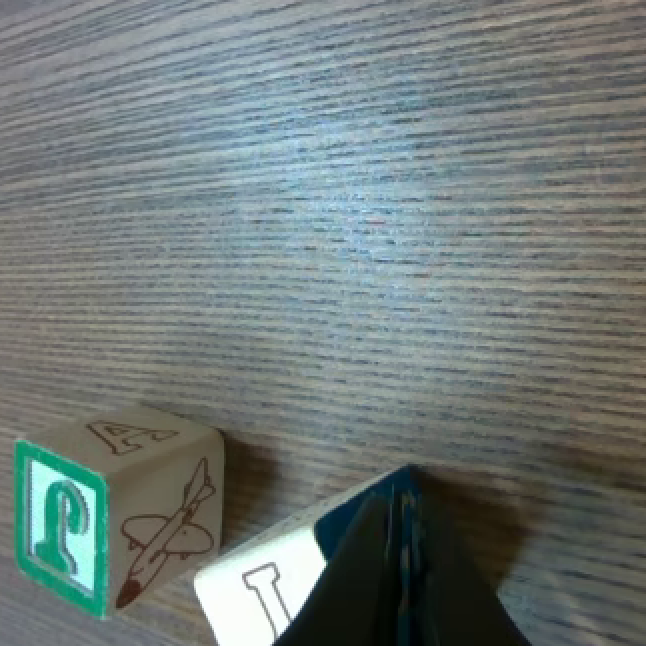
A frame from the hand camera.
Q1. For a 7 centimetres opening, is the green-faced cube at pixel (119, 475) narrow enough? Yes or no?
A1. yes

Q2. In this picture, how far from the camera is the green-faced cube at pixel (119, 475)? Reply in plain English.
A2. Estimated at 12 centimetres.

